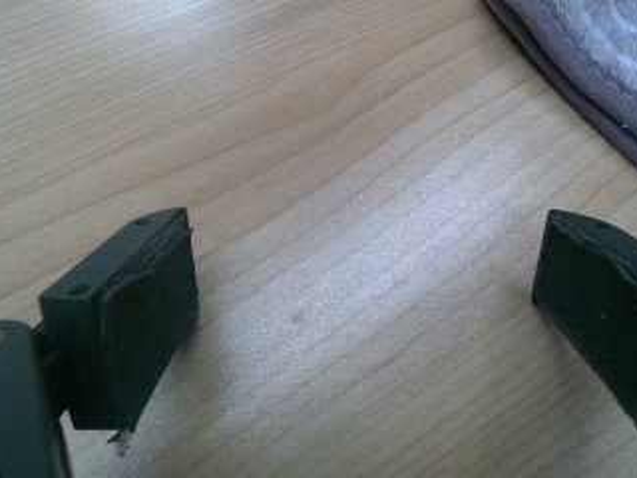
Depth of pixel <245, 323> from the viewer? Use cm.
Roughly 10.2 cm.
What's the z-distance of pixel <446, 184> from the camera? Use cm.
About 11.7 cm.
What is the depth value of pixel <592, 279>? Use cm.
Maybe 7.4 cm.
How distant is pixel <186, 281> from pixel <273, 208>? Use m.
0.035 m or so.
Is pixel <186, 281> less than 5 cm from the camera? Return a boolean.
false
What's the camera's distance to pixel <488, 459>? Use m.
It's roughly 0.089 m from the lens.
